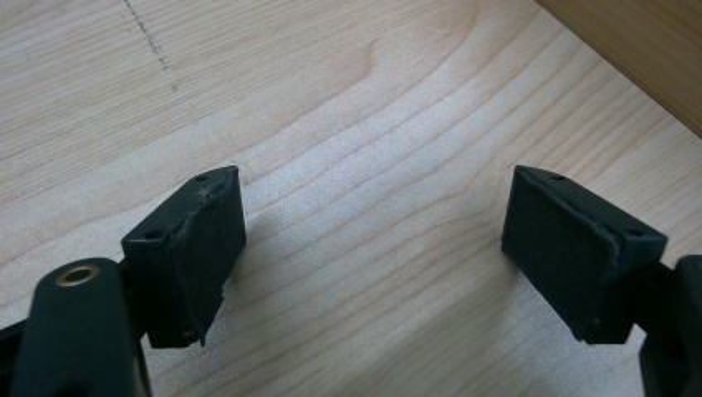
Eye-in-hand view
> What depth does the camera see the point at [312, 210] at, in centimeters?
Approximately 10.6 centimeters
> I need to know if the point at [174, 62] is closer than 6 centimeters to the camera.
No
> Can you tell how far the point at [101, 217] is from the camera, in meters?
Approximately 0.104 meters
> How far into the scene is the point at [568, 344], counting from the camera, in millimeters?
Approximately 91 millimeters
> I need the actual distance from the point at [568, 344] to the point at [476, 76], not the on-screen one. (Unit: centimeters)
Approximately 9.0 centimeters
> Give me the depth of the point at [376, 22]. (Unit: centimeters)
Approximately 13.9 centimeters
